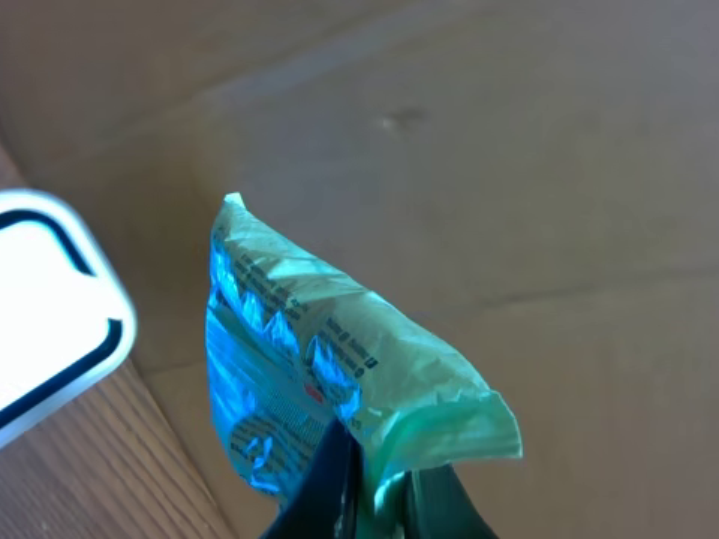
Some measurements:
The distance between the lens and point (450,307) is 260 millimetres.
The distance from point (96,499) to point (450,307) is 230 millimetres.
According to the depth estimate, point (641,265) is 219 millimetres from the camera.
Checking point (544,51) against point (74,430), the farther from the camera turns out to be point (74,430).
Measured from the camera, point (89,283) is 220 millimetres away.
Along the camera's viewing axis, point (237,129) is 259 millimetres out.
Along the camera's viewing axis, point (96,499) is 284 millimetres out.
